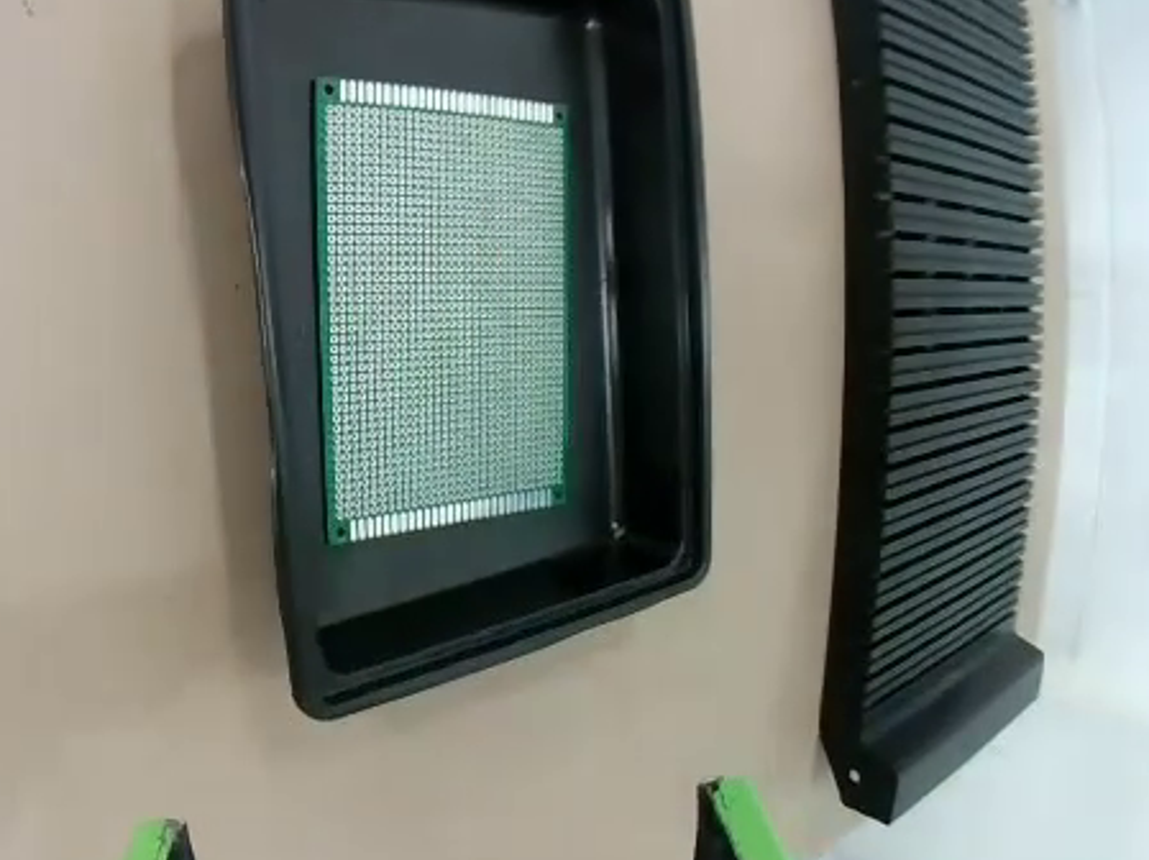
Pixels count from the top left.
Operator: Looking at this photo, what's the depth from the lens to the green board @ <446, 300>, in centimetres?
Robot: The camera is 24.2 centimetres from the green board @ <446, 300>.
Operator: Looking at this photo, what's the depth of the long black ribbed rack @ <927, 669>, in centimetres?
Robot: The camera is 41.3 centimetres from the long black ribbed rack @ <927, 669>.
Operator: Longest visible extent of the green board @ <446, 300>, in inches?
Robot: I'd say 4.7 inches.
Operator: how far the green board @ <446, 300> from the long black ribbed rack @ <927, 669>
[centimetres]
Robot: It comes to 31.5 centimetres.
